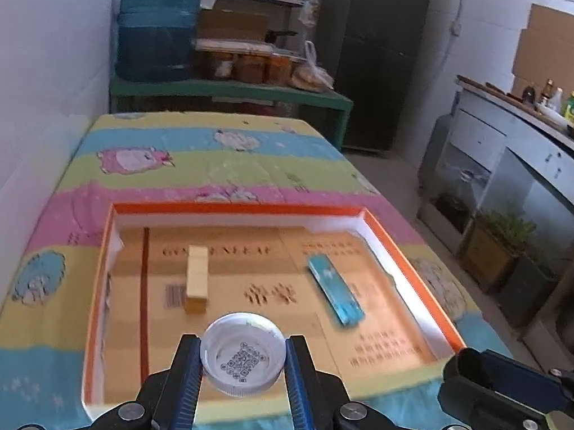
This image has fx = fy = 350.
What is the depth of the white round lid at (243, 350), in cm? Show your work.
Actual size ≈ 3.1 cm
Endpoints: (243, 312), (243, 396)
Size in pixels = 396 - 312 = 84 px
Distance = focal length * actual size / size in pixels = 350 * 3.1 / 84 = 12.9 cm
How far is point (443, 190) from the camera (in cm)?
148.4
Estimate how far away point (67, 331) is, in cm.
24.8
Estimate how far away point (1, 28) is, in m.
0.202
